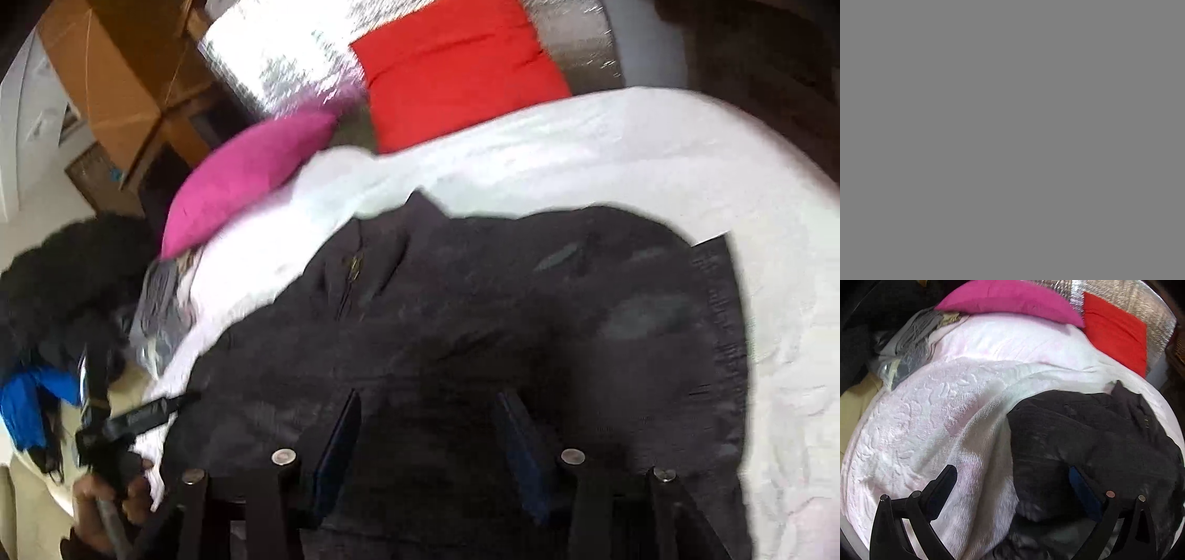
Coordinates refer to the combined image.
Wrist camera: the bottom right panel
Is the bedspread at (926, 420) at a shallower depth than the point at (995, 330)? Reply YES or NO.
YES

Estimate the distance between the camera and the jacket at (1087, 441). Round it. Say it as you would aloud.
twelve centimetres

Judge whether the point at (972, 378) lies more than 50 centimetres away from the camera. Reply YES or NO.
NO

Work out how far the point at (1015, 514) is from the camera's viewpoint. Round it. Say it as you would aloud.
twelve centimetres

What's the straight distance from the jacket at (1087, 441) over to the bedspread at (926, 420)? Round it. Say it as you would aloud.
twenty-three centimetres

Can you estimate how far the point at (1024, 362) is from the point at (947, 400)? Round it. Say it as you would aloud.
nineteen centimetres

